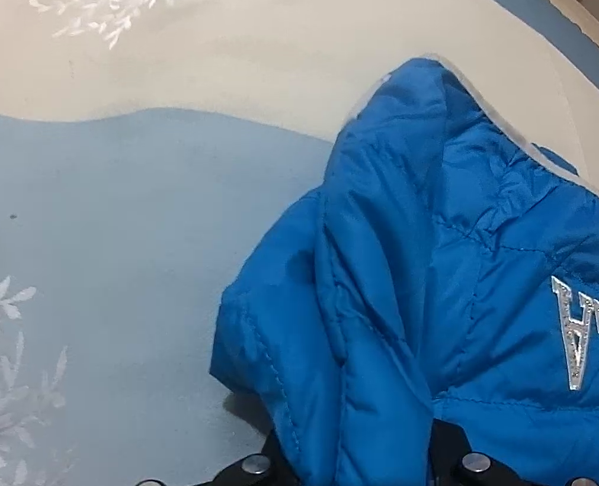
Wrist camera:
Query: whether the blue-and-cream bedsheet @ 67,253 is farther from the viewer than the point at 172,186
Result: Nope.
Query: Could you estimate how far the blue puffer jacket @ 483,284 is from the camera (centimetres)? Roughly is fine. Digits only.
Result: 12
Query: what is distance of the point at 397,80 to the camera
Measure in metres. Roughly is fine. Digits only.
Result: 0.14
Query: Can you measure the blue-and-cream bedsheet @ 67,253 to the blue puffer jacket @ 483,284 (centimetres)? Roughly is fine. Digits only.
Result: 16
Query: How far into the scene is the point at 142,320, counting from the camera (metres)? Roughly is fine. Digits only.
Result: 0.12
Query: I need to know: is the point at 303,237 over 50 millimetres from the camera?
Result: Yep.
